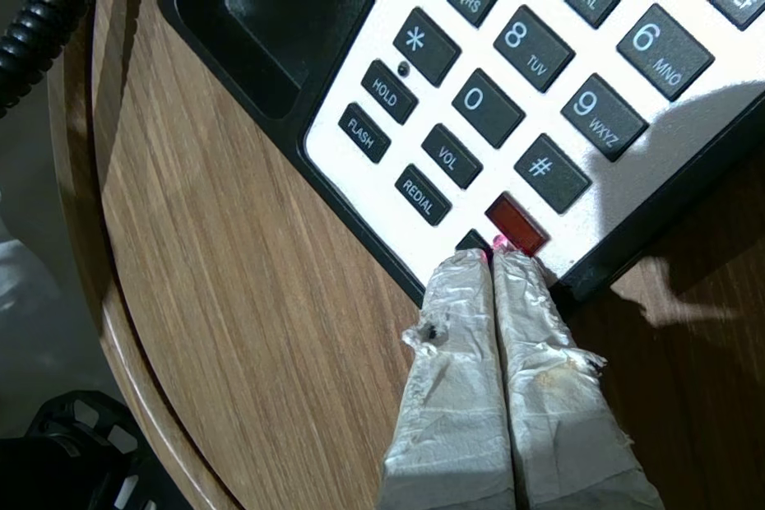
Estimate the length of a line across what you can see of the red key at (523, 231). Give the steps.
Real size ≈ 1.5 cm
Edges: (493, 202), (540, 248)
Size in pixels = √((540 - 493)² + (248 - 202)²) = 66 px
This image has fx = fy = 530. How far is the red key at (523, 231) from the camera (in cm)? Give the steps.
Distance from the camera = focal length × real size / size in pixels = 530 × 1.5 / 66 = 12.0 cm
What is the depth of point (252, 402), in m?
0.216
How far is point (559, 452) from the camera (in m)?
0.074
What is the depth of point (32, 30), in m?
0.169
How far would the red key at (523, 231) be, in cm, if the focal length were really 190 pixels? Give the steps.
Distance from the camera = focal length × real size / size in pixels = 190 × 1.5 / 66 = 4.3 cm
